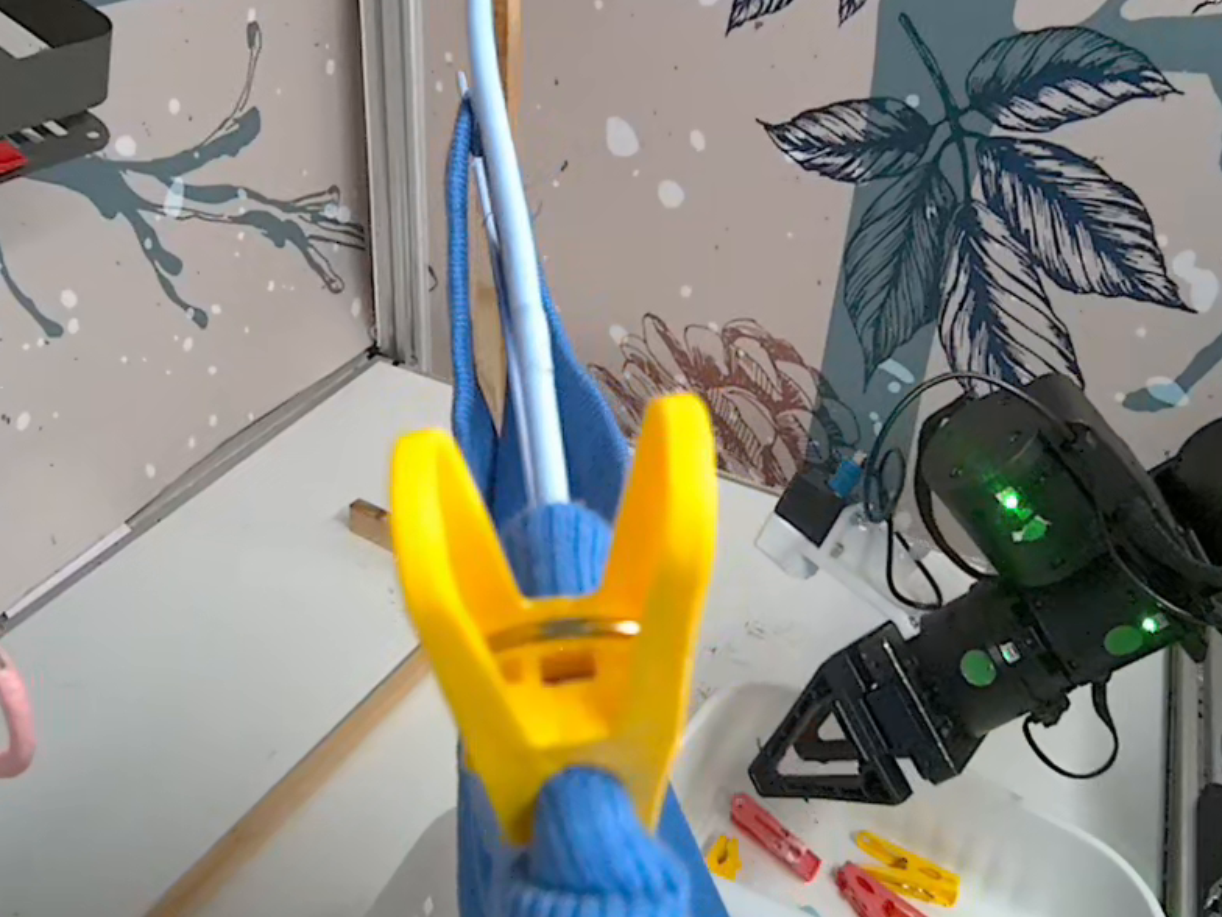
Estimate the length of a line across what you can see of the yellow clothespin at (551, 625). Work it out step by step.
Real size ~ 2.3 cm
Endpoints: (422, 645), (701, 604)
Size in pixels = sqrt((701 - 422)**2 + (645 - 604)**2) = 282 px
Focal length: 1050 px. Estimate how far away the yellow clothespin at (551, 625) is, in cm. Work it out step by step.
Depth = focal length * real size / size in pixels = 1050 * 2.3 / 282 = 8.6 cm
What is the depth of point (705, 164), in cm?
86.5
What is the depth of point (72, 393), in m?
0.792
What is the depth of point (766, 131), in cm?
82.9
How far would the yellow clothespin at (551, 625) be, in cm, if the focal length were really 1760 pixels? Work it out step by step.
Depth = focal length * real size / size in pixels = 1760 * 2.3 / 282 = 14.4 cm
